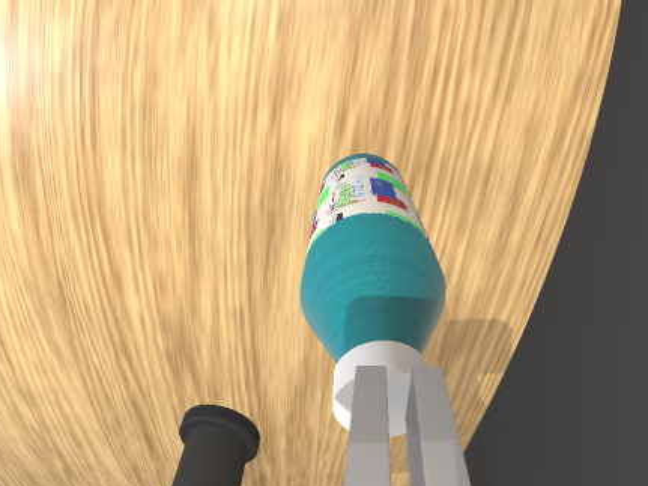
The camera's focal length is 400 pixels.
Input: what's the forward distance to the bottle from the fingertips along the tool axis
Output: around 3.9 cm
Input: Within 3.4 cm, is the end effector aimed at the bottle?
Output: yes
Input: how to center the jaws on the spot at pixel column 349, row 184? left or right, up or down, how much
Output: left: 1.8 cm, up: 1.9 cm
